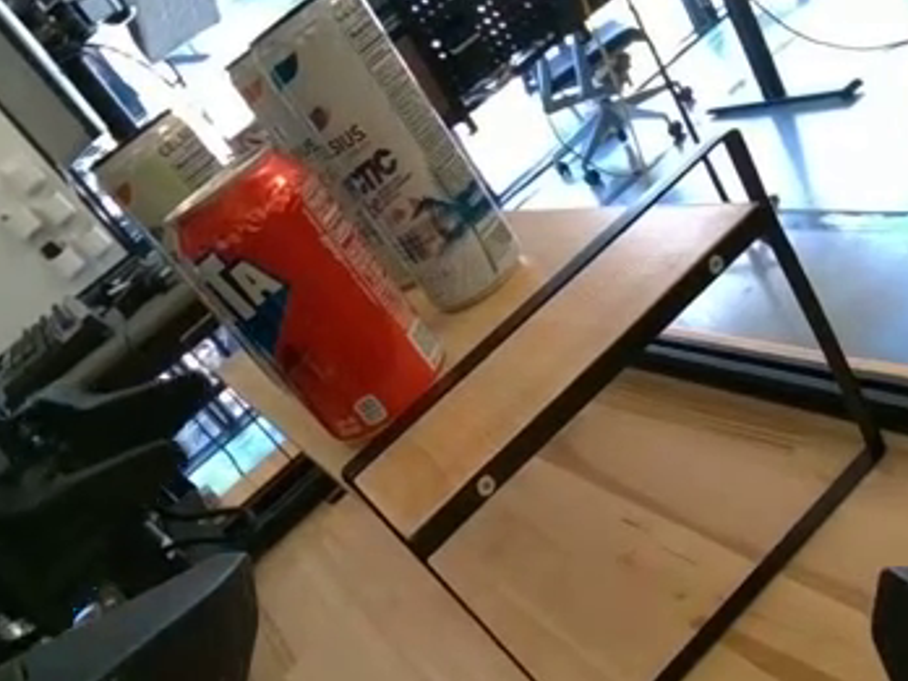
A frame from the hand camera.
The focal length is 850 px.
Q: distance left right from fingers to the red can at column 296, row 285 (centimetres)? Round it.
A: Left by 9 cm
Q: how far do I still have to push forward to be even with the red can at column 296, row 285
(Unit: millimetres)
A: 241 mm
